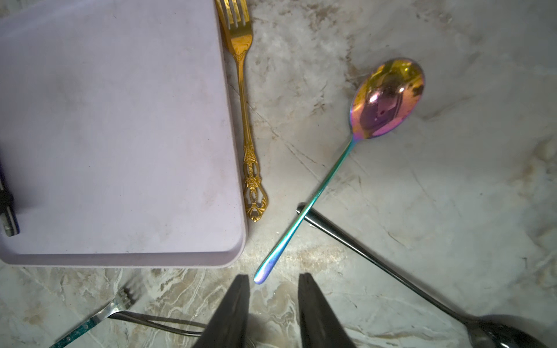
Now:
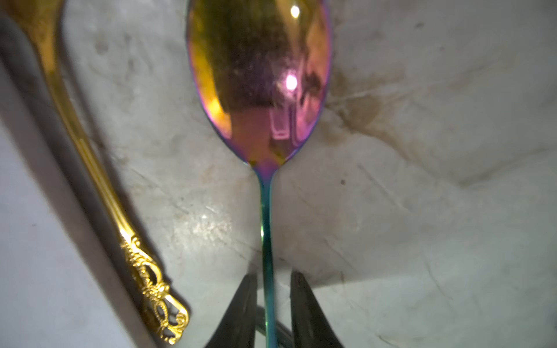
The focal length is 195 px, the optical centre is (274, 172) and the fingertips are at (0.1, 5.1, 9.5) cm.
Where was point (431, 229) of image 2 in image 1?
[410, 147]
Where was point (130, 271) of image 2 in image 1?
[244, 168]
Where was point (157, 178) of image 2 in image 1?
[267, 117]
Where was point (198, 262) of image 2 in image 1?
[278, 166]
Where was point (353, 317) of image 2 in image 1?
[368, 213]
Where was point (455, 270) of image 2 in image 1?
[432, 179]
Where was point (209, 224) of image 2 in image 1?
[287, 142]
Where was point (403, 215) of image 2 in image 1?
[392, 138]
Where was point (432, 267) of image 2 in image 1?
[417, 174]
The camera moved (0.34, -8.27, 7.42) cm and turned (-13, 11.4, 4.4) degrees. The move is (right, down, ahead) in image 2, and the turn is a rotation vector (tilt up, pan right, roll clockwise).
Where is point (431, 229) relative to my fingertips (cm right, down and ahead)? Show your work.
Same point in image 1: (410, 147)
Lens distortion: small
With the camera's turn undone = (410, 147) rotated by (13, -11.4, -4.4) degrees = (361, 97)
Parallax in y = 97 - 229 = -132 px
Pixels from centre = 97 - 172 = -75 px
Depth = (focal length * move down - pixels from centre * move ahead) / parallax = (195 * (-8.27) - (-75) * 7.42) / (-132) = (-1612.65 - (-556.5)) / (-132) = -1056.15 / (-132) = 8.0 cm
Right of the camera = (x - centre x) * depth / focal length = (431 - 274) * 8.0 / 195 = 6.4 cm
Down from the camera = (y - centre y) * depth / focal length = (229 - 172) * 8.0 / 195 = 2.3 cm
Offset = (right, down, depth) - fingertips = (6.4, 2.3, 8.0) - (0.1, 5.1, 9.5) = (6.3, -2.8, -1.5) cm
Between the fingers? no
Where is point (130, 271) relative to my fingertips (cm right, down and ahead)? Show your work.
Same point in image 1: (244, 168)
Lens distortion: small
With the camera's turn undone = (244, 168) rotated by (13, -11.4, -4.4) degrees = (199, 125)
Parallax in y = 125 - 271 = -146 px
Pixels from centre = 125 - 172 = -47 px
Depth = (focal length * move down - pixels from centre * move ahead) / parallax = (195 * (-8.27) - (-47) * 7.42) / (-146) = (-1612.65 - (-348.74)) / (-146) = -1263.91 / (-146) = 8.7 cm
Right of the camera ~ -6.5 cm
Down from the camera ~ 4.1 cm
Offset = (right, down, depth) - fingertips = (-6.5, 4.1, 8.7) - (0.1, 5.1, 9.5) = (-6.6, -1.0, -0.8) cm
Between the fingers? no
